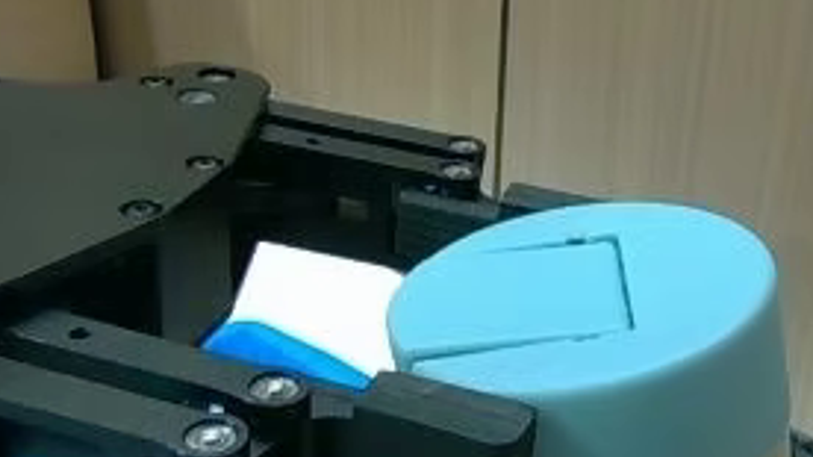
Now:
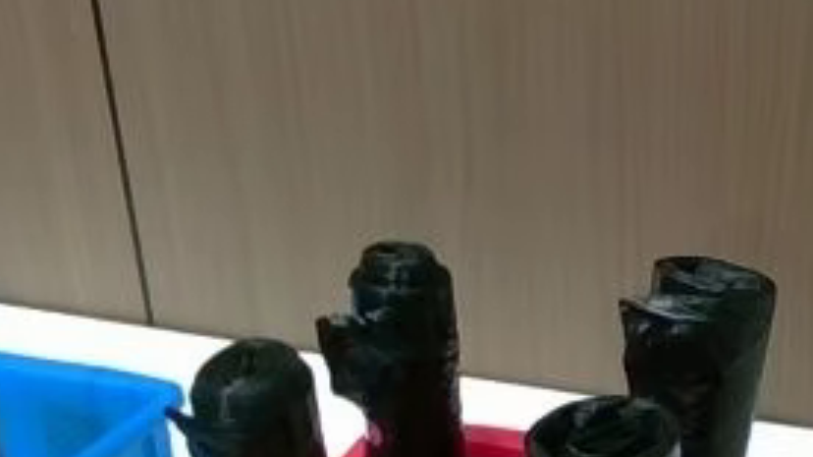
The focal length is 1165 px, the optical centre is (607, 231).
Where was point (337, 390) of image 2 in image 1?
out of view
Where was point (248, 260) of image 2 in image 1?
hidden
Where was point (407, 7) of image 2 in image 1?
out of view
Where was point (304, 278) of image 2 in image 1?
hidden
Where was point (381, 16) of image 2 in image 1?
[809, 79]
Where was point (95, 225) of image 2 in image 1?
hidden
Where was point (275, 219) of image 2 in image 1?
hidden
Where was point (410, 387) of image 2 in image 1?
out of view
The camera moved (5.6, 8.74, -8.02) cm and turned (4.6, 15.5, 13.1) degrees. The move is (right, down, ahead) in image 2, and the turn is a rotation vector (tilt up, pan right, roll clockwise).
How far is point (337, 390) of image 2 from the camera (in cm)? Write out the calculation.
Same point in image 1: out of view, so can't triangulate
Estimated depth ≈ 45.0 cm
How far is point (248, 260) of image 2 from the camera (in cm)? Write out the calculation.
Same point in image 1: hidden, so can't triangulate
Estimated depth ≈ 71.9 cm
